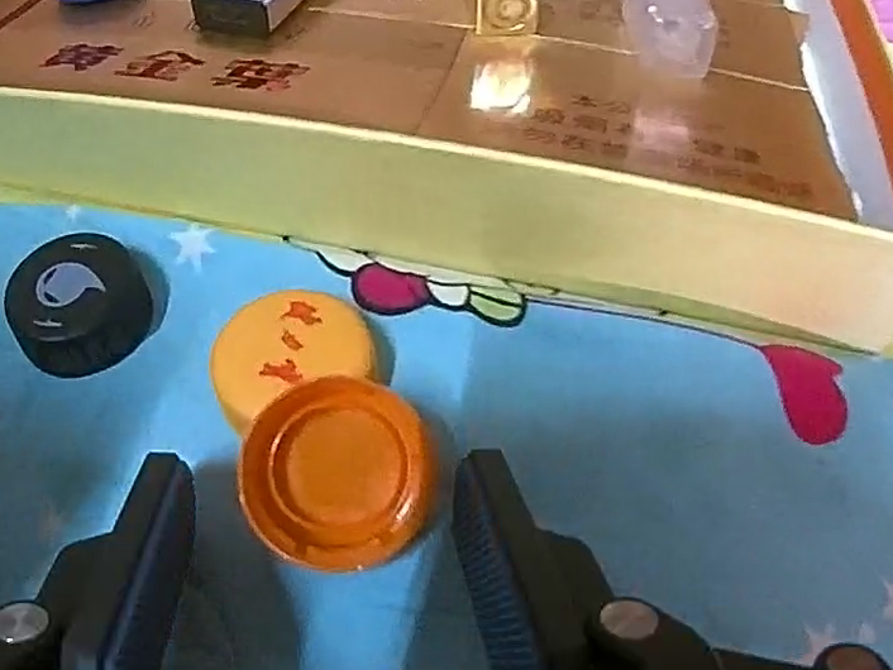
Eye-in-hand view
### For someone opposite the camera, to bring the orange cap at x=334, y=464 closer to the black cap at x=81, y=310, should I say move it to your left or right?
Right

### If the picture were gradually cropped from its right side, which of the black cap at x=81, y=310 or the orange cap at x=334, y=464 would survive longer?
The black cap

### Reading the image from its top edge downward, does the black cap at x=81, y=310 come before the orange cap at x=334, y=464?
Yes

